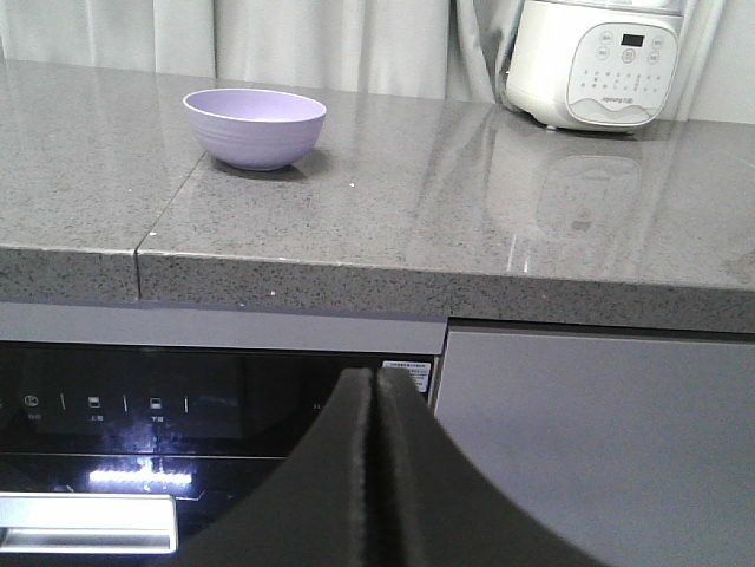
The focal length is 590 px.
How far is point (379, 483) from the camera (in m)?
0.103
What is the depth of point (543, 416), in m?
0.508
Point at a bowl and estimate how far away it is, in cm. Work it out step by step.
Position in the image: (253, 129)
Opposite edges: (191, 125), (319, 134)
Size in pixels = √((319 − 191)² + (134 − 125)²) = 128 px
Real size ≈ 11.6 cm
Depth = focal length × real size ÷ size in pixels = 590 × 11.6 ÷ 128 = 53.5 cm
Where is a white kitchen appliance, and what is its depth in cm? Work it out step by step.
Position in the image: (593, 62)
Opposite edges: (510, 65), (675, 65)
Size in pixels = 675 − 510 = 165 px
Real size ≈ 23.1 cm
Depth = focal length × real size ÷ size in pixels = 590 × 23.1 ÷ 165 = 82.6 cm
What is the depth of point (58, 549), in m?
0.547
